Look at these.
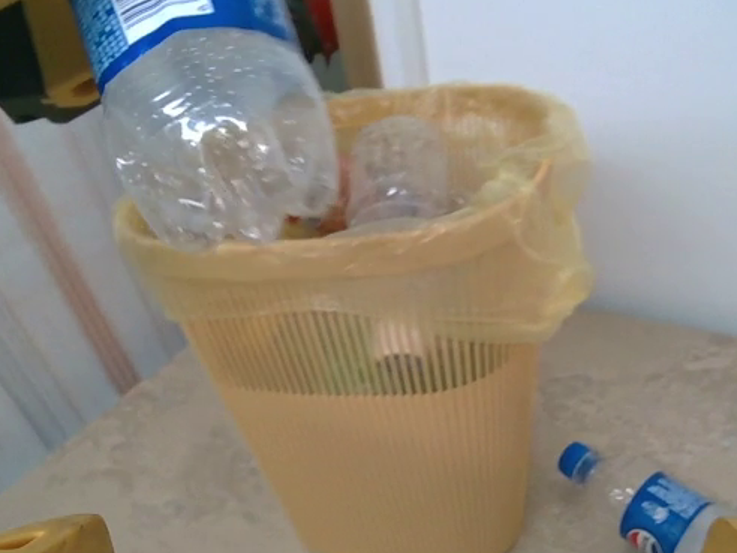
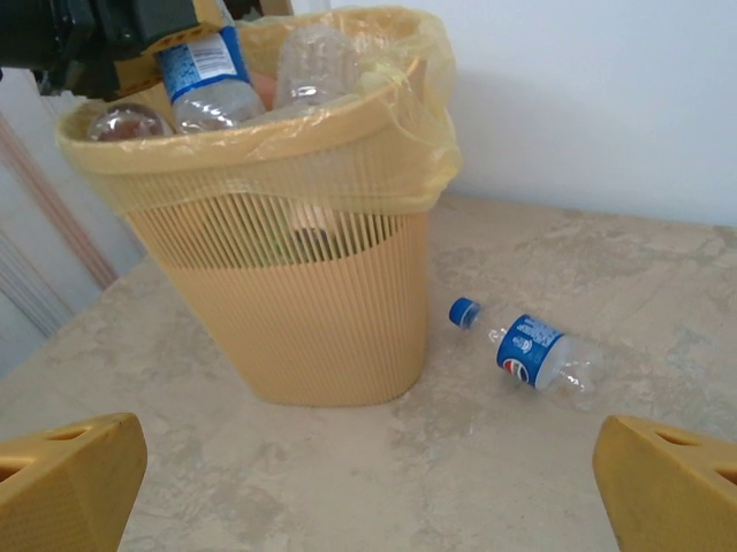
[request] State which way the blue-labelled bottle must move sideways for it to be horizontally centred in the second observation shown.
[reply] left
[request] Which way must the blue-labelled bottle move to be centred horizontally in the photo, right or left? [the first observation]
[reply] right
